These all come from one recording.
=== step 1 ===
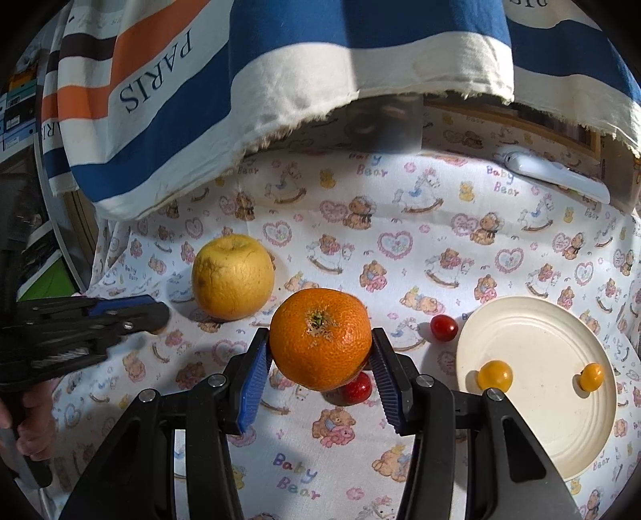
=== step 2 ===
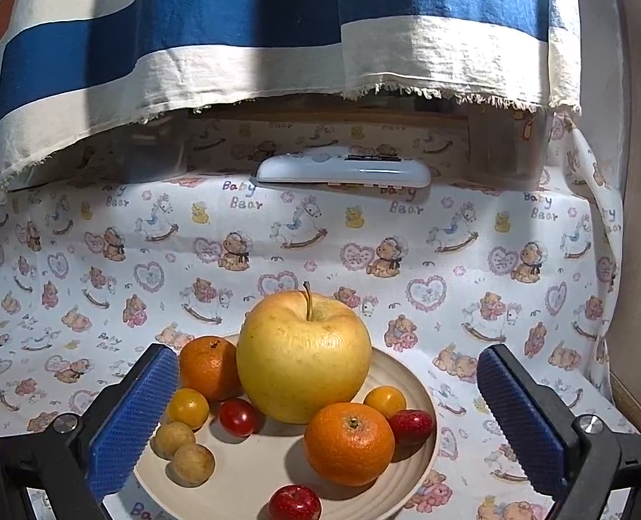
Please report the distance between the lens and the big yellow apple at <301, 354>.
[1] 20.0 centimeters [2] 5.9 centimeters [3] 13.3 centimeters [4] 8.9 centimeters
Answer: 1
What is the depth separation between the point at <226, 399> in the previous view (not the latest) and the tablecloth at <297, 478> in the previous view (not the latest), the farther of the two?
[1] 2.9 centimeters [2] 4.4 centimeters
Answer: 2
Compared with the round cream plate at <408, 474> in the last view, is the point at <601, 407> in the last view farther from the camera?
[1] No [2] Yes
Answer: 2
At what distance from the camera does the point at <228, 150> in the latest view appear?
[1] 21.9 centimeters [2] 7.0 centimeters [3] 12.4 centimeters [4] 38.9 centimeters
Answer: 4
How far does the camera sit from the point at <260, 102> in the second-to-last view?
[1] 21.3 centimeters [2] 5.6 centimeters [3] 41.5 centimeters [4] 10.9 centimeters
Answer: 4
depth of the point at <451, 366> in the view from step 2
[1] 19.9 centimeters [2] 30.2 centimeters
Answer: 2
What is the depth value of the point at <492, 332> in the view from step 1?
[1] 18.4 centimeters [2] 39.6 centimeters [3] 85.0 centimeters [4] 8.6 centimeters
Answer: 1
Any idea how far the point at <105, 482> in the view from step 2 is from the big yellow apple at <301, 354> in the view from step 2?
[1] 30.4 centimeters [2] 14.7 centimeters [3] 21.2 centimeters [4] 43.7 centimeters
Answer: 2
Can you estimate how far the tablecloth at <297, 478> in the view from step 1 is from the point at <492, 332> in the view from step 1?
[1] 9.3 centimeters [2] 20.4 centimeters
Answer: 2
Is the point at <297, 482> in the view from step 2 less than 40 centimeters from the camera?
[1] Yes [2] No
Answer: 1
